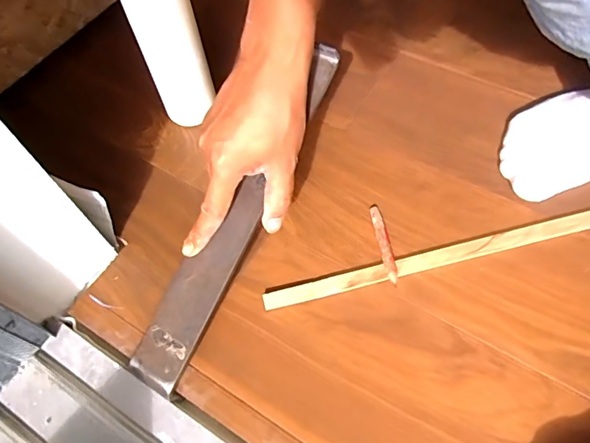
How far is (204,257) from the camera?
0.402 m

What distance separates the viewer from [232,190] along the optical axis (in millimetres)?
381

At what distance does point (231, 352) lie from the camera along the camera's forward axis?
16.21 inches

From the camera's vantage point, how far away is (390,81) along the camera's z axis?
0.569 meters

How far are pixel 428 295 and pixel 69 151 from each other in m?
0.417

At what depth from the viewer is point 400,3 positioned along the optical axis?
64.2cm

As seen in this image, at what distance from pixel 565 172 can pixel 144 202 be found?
44.2 cm

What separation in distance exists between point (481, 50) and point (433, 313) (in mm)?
361

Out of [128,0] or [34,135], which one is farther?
[34,135]

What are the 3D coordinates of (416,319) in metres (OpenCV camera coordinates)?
(0.110, 0.089, 0.418)

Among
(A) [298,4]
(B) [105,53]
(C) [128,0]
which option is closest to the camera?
(A) [298,4]

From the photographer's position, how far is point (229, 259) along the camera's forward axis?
1.299ft

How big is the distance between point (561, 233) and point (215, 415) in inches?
14.45

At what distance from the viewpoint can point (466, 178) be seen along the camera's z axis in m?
0.492

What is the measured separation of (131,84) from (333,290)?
15.03 inches

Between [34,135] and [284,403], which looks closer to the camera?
[284,403]

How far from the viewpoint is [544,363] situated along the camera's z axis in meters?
0.396

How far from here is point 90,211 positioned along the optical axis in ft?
1.433

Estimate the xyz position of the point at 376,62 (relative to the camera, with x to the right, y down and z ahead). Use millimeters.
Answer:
(103, -201, 583)

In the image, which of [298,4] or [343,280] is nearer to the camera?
[298,4]

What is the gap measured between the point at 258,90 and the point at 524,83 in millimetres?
370

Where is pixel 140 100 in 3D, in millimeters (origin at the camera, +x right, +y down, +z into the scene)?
(-194, -152, 580)

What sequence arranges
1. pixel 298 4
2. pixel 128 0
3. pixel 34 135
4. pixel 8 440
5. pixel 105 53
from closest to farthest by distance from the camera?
pixel 298 4, pixel 8 440, pixel 128 0, pixel 34 135, pixel 105 53
